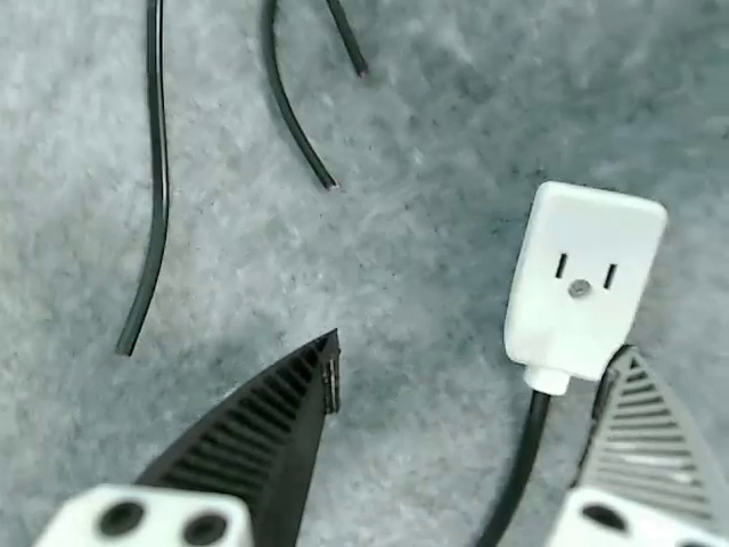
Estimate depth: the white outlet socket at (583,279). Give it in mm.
132 millimeters

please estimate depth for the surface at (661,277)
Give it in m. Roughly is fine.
0.15 meters

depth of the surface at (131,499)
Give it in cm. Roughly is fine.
7 centimeters

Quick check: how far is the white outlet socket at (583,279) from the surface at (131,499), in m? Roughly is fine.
0.11 meters

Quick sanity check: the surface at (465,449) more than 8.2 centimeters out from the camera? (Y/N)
Y

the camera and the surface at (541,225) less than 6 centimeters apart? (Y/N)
N

